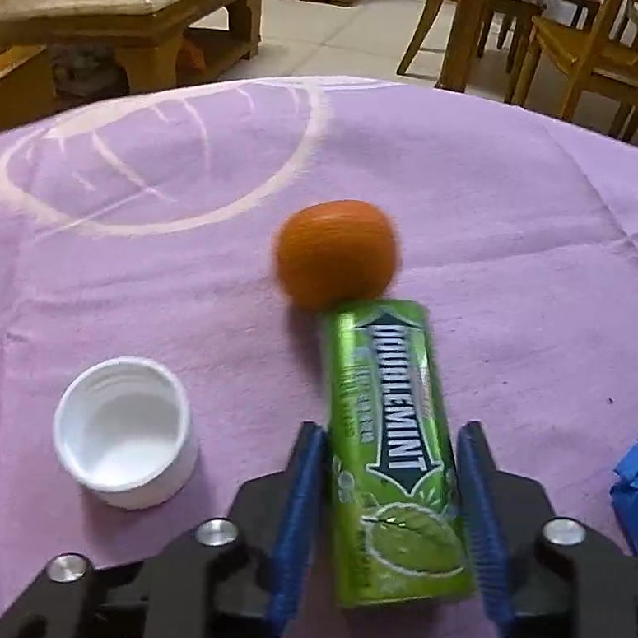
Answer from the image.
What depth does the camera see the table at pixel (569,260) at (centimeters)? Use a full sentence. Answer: The table at pixel (569,260) has a depth from the camera of 18.4 cm.
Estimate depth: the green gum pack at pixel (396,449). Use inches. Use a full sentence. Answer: The estimated depth of the green gum pack at pixel (396,449) from the camera is 4.2 in.
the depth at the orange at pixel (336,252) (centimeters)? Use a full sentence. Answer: The range from the camera to the orange at pixel (336,252) is 13.2 cm.
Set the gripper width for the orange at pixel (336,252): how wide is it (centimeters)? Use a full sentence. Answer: Edge to edge, the orange at pixel (336,252) spans 3.5 cm.
